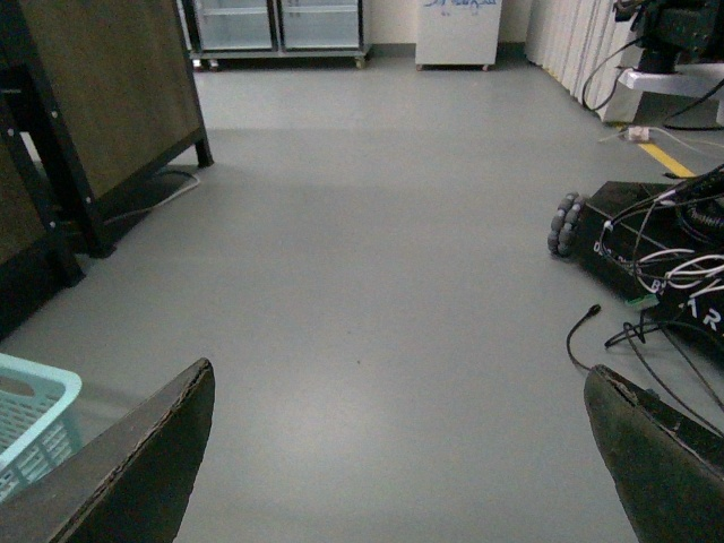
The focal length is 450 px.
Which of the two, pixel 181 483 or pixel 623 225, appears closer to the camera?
pixel 181 483

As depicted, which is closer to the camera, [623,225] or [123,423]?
[123,423]

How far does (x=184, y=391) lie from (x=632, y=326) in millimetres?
987

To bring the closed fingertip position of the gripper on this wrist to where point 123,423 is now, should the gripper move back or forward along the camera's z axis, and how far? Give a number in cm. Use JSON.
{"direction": "back", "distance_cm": 2.5}

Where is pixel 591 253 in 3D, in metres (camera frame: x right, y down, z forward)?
(0.505, -0.051, 0.991)

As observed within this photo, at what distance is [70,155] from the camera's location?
104.8 centimetres

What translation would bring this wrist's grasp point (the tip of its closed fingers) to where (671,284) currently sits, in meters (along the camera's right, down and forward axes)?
(0.549, -0.009, 0.704)

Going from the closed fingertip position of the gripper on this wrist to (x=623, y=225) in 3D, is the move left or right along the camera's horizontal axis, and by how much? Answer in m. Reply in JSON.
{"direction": "right", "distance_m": 0.518}

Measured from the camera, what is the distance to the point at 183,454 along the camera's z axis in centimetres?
8.4

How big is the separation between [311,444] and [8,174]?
0.828 metres

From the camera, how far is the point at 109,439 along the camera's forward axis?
0.072m

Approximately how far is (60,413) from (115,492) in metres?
0.516

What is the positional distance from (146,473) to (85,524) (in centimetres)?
1.3

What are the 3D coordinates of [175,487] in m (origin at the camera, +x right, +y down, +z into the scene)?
(-0.034, 0.039, 0.082)

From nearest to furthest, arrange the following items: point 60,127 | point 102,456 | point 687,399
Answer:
point 102,456 → point 687,399 → point 60,127

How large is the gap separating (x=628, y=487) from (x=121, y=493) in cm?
8.9

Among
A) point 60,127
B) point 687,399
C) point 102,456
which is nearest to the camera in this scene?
point 102,456

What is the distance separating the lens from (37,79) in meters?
0.960

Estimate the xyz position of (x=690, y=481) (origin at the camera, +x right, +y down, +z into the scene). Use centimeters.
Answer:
(5.2, 3.3, 7.1)

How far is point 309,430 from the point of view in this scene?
72.2 centimetres

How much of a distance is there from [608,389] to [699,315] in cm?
86.0

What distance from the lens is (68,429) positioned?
1.695 feet

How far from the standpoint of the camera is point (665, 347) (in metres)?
0.845

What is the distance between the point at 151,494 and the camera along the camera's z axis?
0.074 meters

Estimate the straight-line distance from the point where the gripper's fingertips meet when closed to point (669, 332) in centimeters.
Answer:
96.9

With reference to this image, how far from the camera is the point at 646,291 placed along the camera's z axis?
86.6cm

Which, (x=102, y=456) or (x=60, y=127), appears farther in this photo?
(x=60, y=127)
